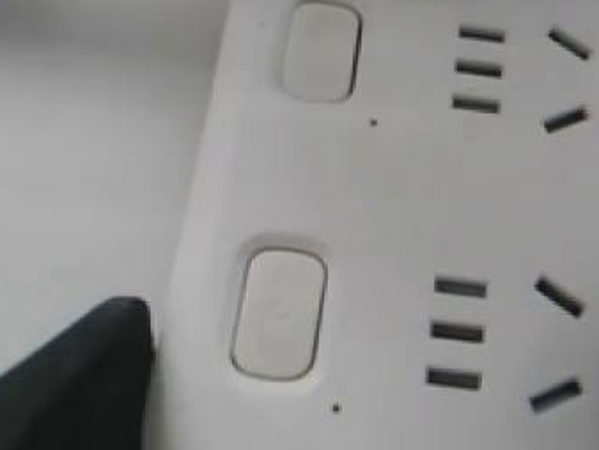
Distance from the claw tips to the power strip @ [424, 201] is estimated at 1 in.
